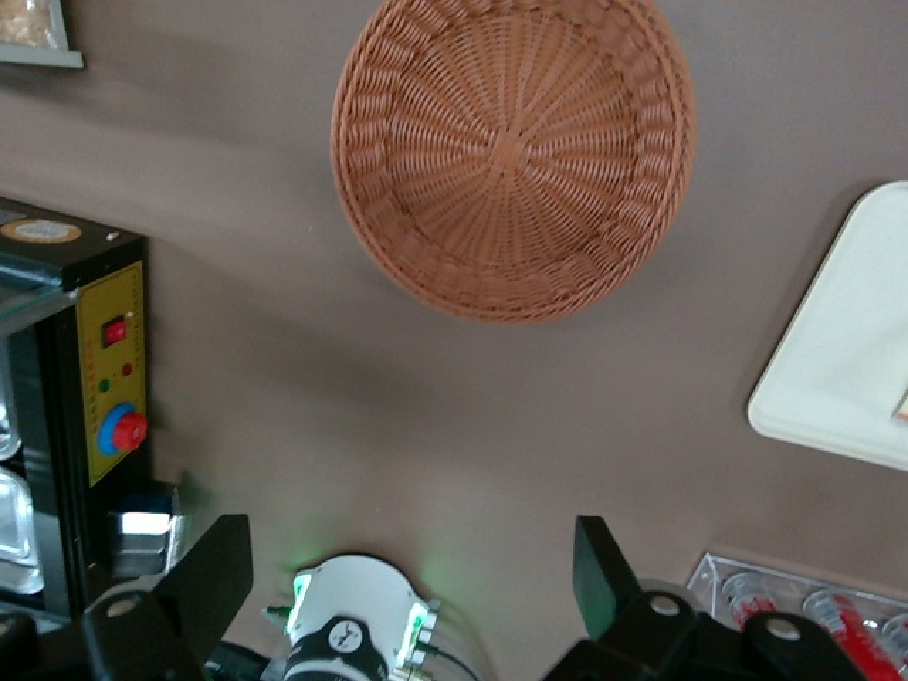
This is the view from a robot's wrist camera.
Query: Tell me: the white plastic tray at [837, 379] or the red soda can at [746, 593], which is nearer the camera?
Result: The white plastic tray
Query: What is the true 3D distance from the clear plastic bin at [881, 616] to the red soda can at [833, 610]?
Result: 7.8 cm
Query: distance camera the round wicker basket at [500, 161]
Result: 48.7 cm
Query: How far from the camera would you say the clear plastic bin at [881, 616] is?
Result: 66.7 cm
